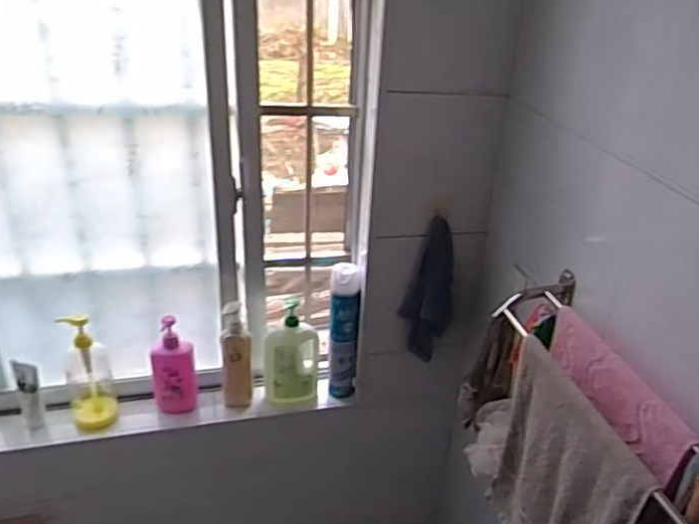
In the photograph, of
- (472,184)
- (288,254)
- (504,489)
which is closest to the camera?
(504,489)

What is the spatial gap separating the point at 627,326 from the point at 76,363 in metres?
1.12

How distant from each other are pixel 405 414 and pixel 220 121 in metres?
0.82

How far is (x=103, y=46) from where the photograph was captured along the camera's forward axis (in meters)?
1.25

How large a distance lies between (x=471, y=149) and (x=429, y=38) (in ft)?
0.77

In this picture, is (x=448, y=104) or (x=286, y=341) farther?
(x=286, y=341)

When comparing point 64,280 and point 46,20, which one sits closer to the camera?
point 46,20

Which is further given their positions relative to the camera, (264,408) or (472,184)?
(264,408)

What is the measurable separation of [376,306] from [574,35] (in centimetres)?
69.6

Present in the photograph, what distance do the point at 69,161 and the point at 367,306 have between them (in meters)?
0.66

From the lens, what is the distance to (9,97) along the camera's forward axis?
48.99 inches

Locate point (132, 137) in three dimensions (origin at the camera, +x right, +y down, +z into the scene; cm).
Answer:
(-42.1, -24.4, 133.6)

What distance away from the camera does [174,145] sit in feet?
4.45

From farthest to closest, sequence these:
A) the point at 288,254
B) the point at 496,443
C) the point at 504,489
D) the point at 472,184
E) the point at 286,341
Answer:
1. the point at 288,254
2. the point at 286,341
3. the point at 472,184
4. the point at 496,443
5. the point at 504,489

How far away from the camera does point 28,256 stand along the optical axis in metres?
1.38

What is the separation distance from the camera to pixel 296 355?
4.895 feet

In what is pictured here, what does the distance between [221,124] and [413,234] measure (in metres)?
0.45

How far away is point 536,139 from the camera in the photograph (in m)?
1.15

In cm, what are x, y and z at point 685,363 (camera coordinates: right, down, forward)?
(46.6, 14.1, 82.0)

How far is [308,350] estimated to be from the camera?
1499 mm

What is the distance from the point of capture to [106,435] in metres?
1.51

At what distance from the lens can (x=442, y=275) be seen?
1397 mm

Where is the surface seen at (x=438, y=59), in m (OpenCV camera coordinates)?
(0.174, -0.385, 1.219)
